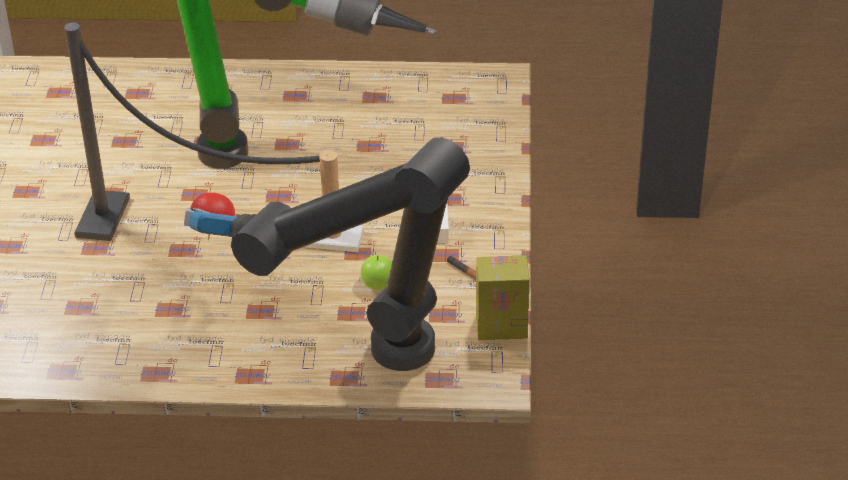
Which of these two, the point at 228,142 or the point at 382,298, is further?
the point at 228,142

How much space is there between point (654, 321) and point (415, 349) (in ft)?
4.942

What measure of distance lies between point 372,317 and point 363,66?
0.823m

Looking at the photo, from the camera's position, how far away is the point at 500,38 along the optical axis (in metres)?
5.237

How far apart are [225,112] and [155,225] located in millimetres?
237

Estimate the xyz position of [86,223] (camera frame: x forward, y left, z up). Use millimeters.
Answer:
(3216, 587, 29)

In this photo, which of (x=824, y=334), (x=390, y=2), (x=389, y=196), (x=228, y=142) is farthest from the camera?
(x=390, y=2)

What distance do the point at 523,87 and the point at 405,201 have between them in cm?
88.8

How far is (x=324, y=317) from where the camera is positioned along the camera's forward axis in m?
3.048

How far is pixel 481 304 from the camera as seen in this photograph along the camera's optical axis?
295.0 cm

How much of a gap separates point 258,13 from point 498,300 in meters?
2.534

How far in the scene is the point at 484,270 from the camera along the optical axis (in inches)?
115.68

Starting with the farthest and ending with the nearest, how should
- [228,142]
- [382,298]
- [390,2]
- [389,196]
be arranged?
1. [390,2]
2. [228,142]
3. [382,298]
4. [389,196]

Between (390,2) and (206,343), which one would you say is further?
(390,2)

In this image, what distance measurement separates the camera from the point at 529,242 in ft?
10.455

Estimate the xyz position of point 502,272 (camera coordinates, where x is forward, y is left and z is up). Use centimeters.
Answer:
(293.4, -12.5, -5.2)

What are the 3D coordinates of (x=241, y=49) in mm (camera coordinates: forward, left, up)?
(5211, 514, 537)

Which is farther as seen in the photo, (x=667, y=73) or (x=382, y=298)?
(x=667, y=73)

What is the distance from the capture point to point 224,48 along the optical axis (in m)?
5.216

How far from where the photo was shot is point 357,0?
10.540 ft

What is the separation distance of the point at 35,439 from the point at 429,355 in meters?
1.437

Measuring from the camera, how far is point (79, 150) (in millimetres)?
3400

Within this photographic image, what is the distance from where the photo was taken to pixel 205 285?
10.210 ft
